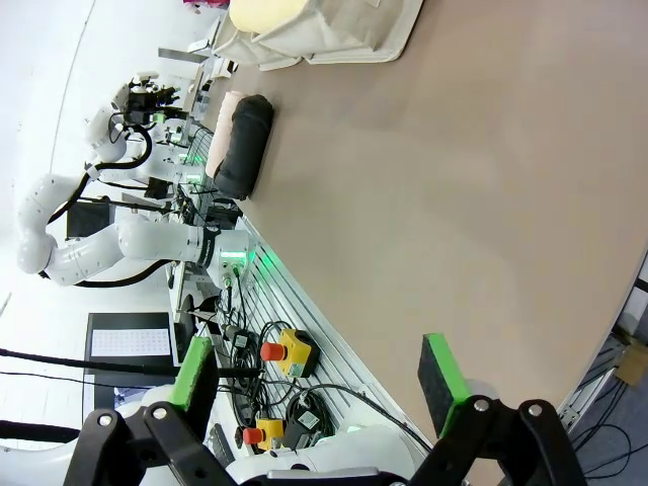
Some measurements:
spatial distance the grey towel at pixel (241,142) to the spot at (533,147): 56.2 cm
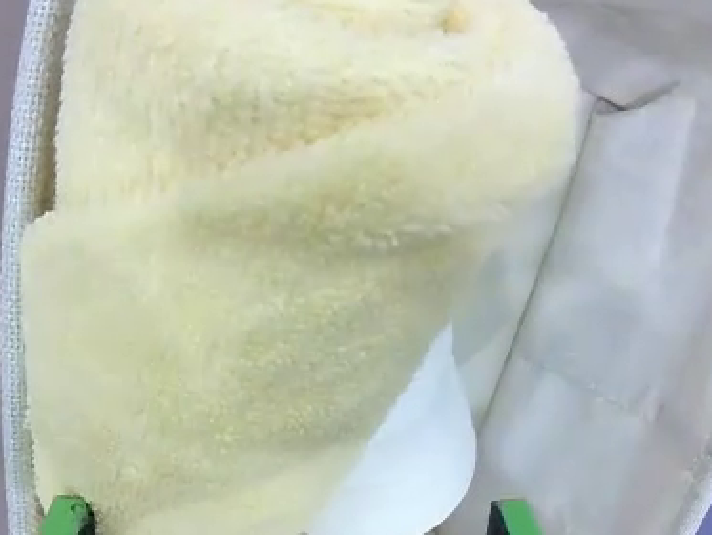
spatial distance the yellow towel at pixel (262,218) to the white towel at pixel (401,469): 16.7 cm
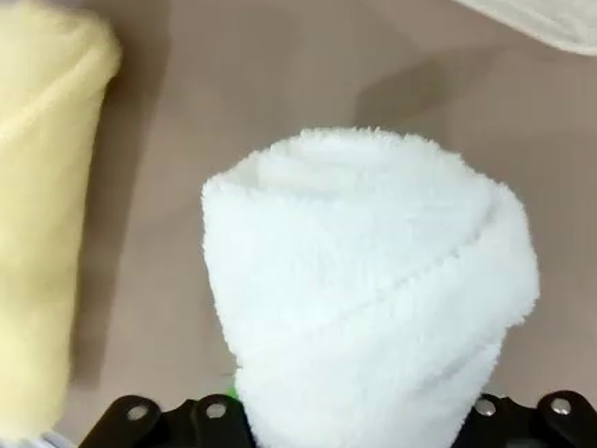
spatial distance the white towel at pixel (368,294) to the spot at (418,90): 11.6 cm
